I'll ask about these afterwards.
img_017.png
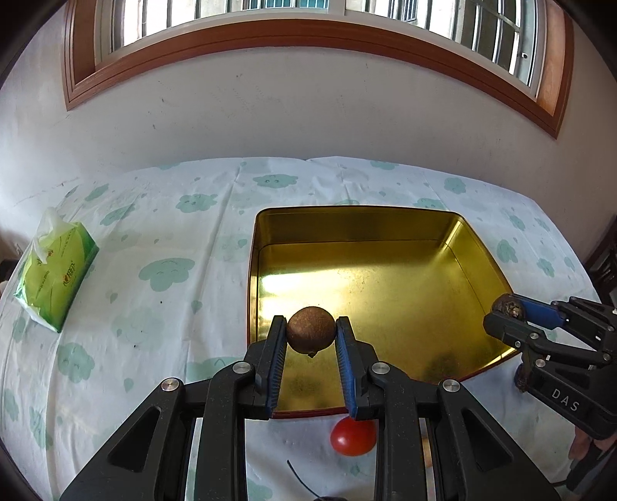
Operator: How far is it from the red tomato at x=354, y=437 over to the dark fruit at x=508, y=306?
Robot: It's about 14 centimetres.
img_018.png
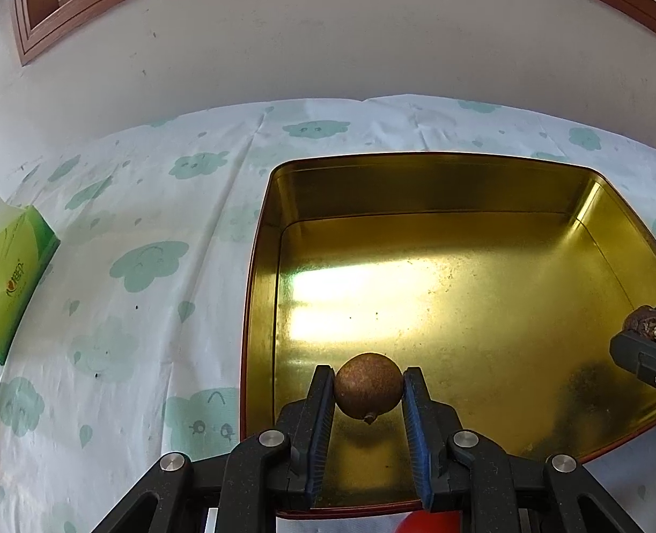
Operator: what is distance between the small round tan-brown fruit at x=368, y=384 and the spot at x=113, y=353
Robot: Straight line: 16 centimetres.
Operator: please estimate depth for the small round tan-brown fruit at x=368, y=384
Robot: About 10 centimetres from the camera.
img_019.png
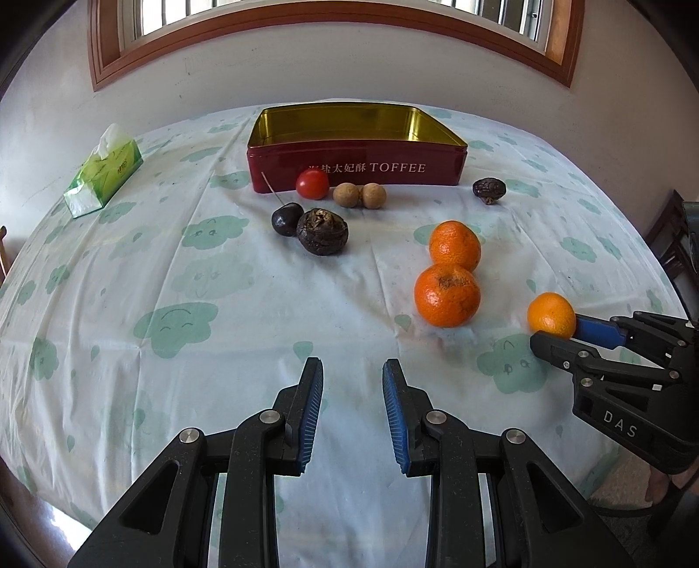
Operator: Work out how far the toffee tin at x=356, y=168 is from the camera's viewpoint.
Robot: I'd estimate 25 centimetres.
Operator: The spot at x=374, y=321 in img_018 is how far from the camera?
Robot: Roughly 17 centimetres from the viewpoint.
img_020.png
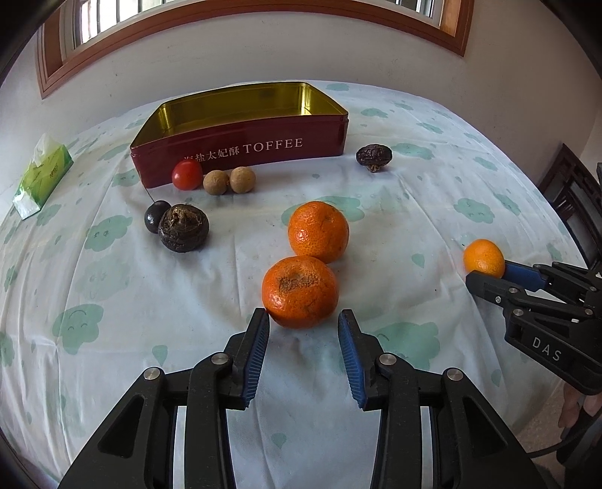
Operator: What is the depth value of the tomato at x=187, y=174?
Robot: Depth: 18 centimetres.
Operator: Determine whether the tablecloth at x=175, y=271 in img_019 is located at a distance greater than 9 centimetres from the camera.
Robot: yes
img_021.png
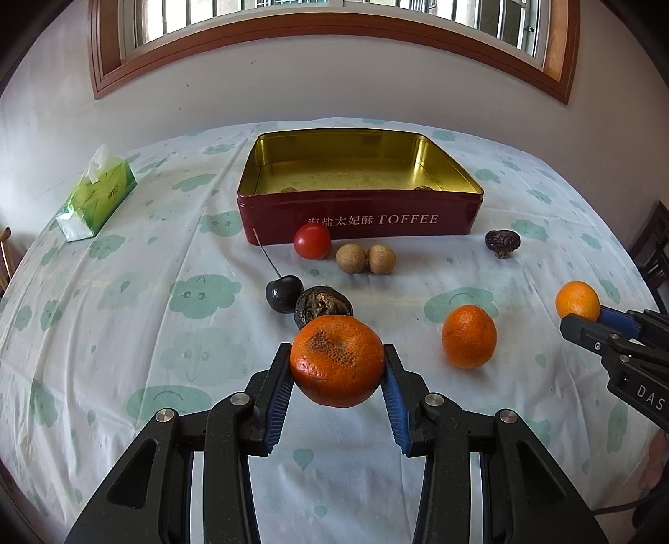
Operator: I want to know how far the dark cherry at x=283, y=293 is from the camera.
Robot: Depth: 17 centimetres.
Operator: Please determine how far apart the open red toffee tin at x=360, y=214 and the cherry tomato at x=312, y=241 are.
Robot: My estimate is 5 centimetres.
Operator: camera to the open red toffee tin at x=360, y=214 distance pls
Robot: It's 21 centimetres away.
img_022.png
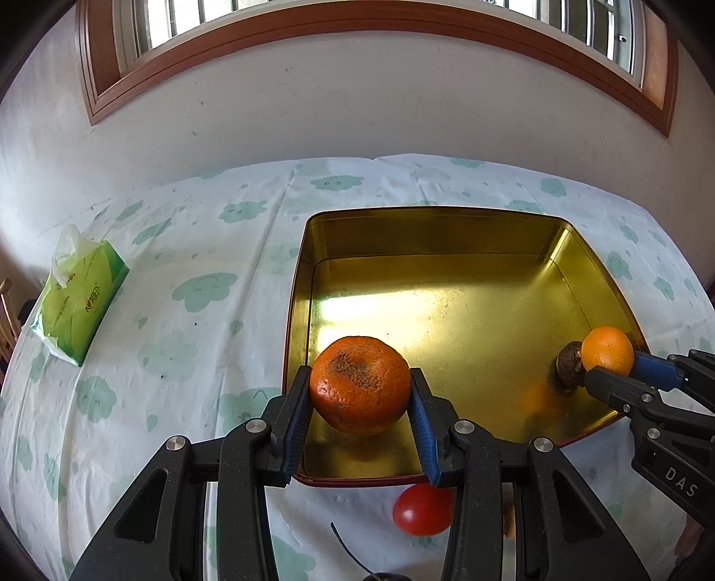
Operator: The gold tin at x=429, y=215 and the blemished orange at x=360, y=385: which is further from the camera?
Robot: It would be the gold tin.
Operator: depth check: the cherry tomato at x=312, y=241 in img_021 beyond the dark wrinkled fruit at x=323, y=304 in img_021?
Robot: yes
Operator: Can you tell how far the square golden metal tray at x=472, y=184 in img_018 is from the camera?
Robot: Approximately 20 centimetres.
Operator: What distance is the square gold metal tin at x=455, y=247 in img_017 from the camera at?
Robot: Approximately 25 centimetres.
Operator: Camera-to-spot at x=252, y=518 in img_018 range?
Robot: Roughly 5 centimetres from the viewpoint.
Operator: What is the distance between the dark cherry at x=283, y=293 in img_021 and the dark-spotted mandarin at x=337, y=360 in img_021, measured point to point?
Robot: 8 centimetres or so.
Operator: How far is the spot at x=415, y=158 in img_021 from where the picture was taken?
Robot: 34 centimetres.
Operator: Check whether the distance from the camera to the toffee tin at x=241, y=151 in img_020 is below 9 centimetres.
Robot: no
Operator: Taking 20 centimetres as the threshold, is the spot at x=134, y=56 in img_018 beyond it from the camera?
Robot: yes
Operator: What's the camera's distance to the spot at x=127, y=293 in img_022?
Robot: Roughly 22 centimetres.
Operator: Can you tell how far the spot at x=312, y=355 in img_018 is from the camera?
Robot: 16 centimetres, roughly.
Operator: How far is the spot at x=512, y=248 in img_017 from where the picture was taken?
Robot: Around 29 centimetres.
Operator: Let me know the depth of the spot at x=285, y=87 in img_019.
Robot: It's about 54 centimetres away.
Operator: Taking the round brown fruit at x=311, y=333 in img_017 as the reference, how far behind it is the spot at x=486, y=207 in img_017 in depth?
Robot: Roughly 26 centimetres.
